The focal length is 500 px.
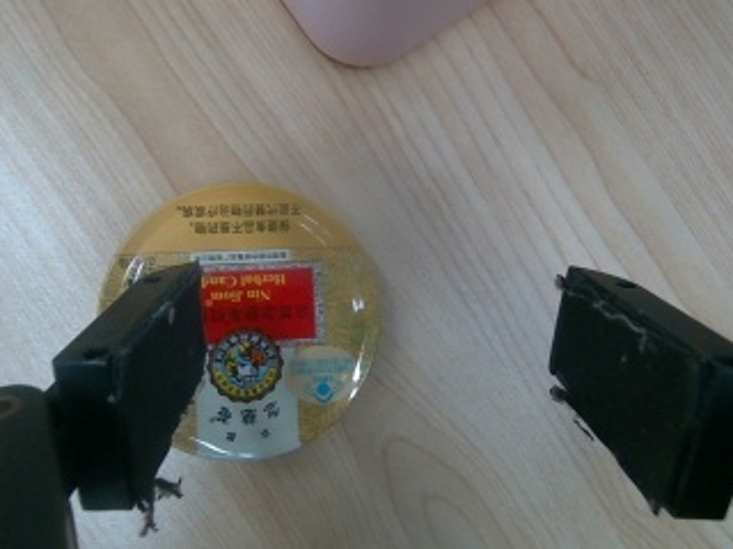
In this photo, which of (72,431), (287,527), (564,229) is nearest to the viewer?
(72,431)

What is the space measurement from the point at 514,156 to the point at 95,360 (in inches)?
5.76

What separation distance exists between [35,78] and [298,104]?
0.251 feet

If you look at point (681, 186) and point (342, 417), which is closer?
point (342, 417)

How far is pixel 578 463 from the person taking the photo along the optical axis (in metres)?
0.167

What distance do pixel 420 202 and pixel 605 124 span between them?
0.075 m

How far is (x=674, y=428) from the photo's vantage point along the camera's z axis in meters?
0.072

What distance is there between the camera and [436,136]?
16.4 centimetres

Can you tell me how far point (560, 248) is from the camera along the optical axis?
0.172 metres

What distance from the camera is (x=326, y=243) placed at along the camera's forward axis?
12.8cm

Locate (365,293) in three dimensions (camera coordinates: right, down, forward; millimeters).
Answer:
(-1, 5, 130)

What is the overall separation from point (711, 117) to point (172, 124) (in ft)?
0.623

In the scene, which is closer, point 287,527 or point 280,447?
point 280,447

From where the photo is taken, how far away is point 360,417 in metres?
0.151

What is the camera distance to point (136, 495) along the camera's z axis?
0.222ft

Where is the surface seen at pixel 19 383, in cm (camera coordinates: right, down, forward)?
(-9.5, 3.0, 12.9)

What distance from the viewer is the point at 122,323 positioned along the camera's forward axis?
0.071 metres

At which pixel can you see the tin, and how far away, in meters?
(303, 264), 0.127 meters
